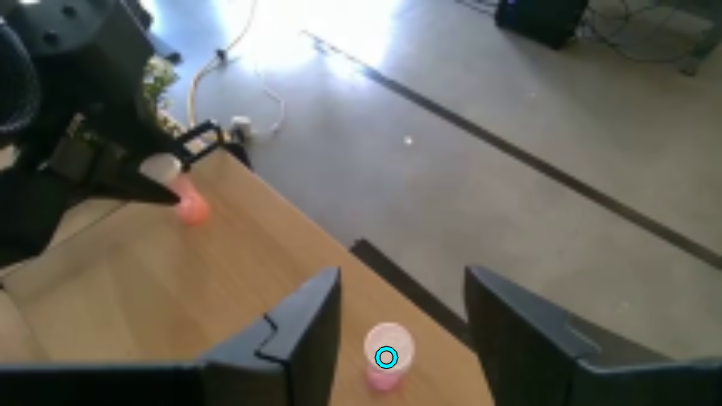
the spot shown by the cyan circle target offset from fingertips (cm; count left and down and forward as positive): (0.3, 8.7, 6.9)
